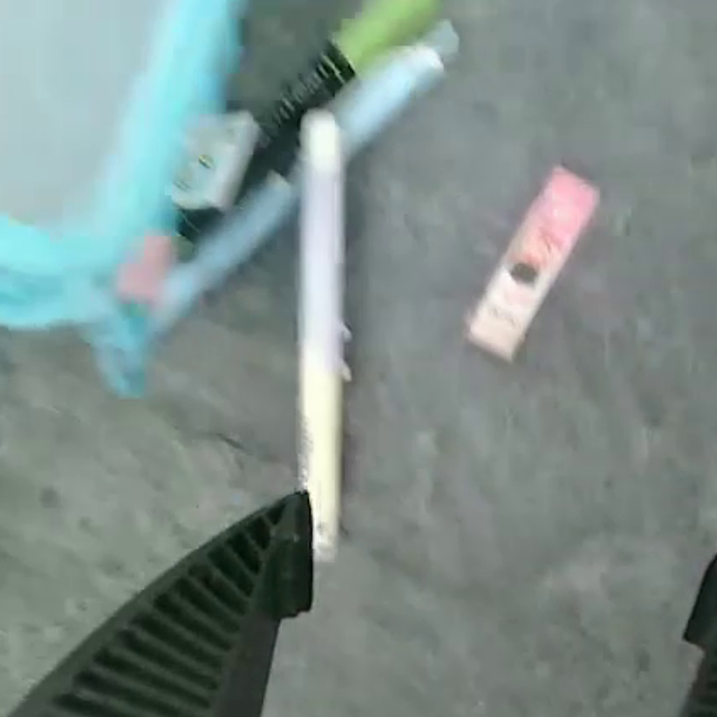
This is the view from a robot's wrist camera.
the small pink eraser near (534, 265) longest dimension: 62mm
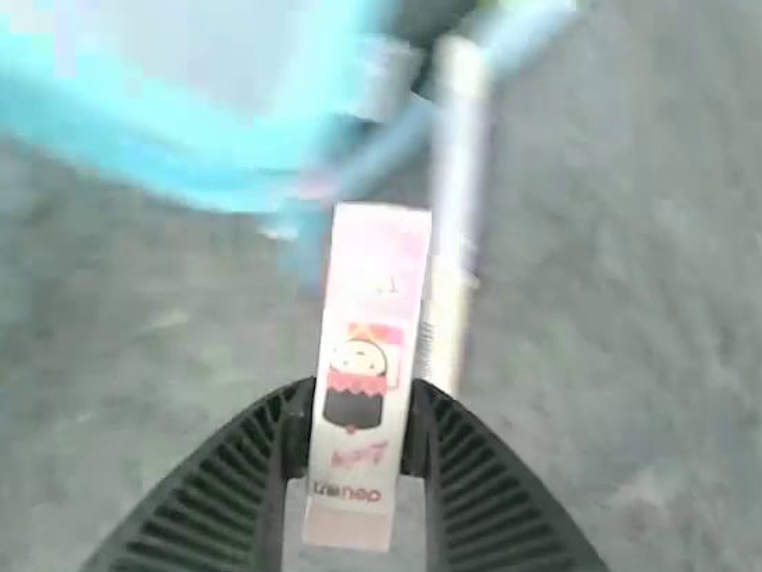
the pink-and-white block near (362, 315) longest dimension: 67mm
